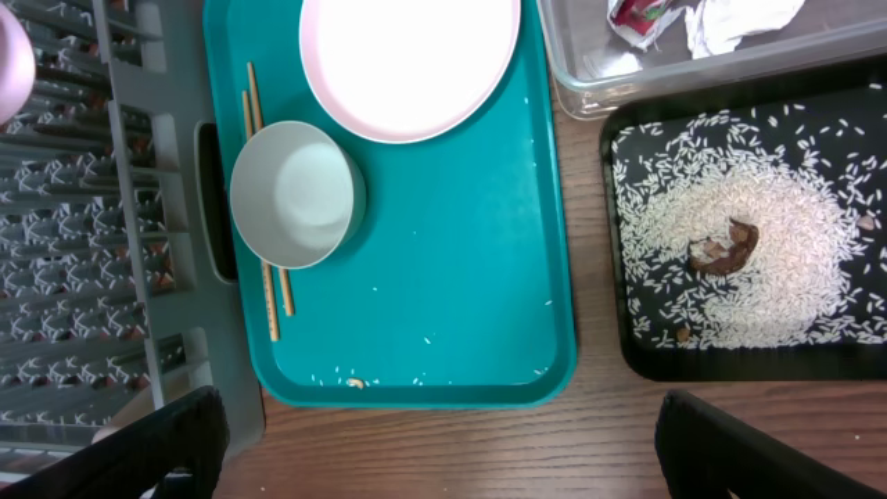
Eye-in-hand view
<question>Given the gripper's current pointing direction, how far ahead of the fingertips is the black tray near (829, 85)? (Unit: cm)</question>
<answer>about 22.9 cm</answer>
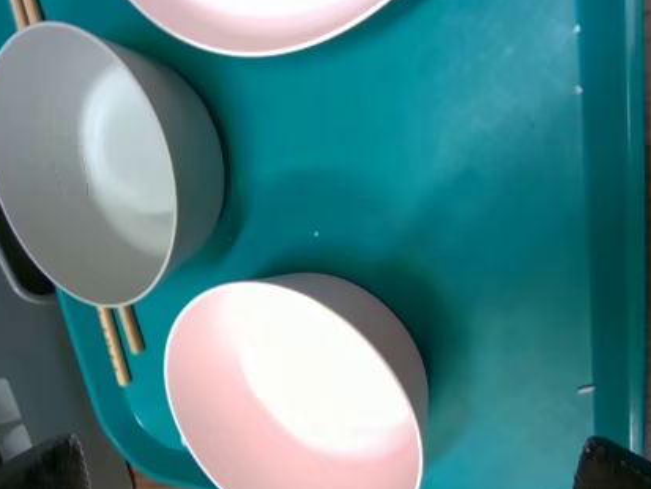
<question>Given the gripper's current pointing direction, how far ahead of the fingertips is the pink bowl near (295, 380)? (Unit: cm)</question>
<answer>about 13.8 cm</answer>
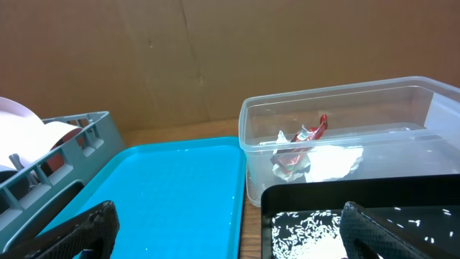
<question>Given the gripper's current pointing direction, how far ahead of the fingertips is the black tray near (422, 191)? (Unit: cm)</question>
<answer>about 15.1 cm</answer>
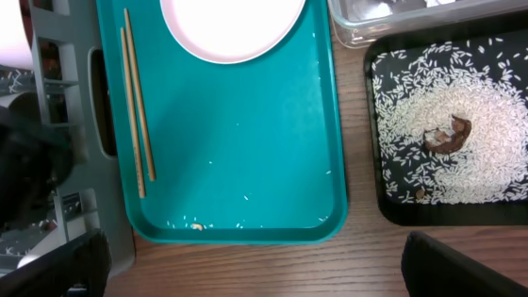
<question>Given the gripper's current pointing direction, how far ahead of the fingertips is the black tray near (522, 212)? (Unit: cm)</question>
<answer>about 16.7 cm</answer>
